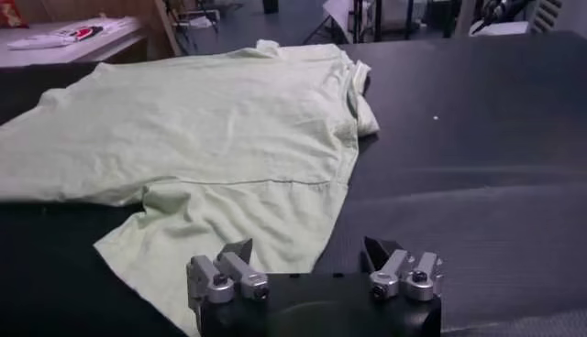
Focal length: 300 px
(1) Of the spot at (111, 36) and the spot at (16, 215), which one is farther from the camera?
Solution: The spot at (111, 36).
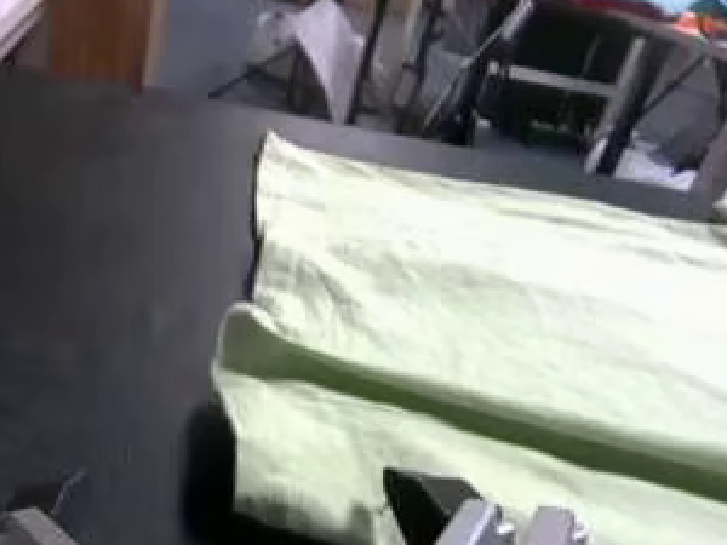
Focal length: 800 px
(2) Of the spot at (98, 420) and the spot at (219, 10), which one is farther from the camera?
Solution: The spot at (219, 10).
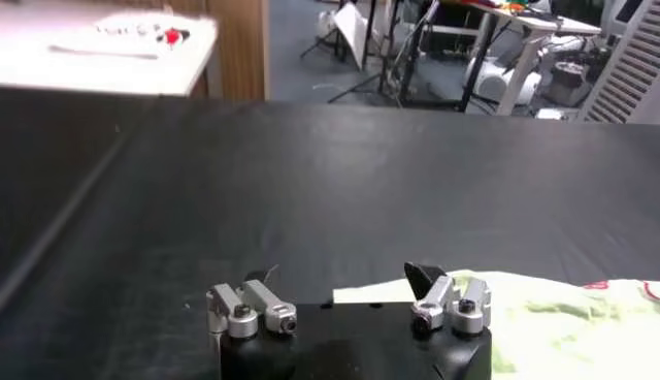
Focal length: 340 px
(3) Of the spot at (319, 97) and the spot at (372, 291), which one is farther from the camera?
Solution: The spot at (319, 97).
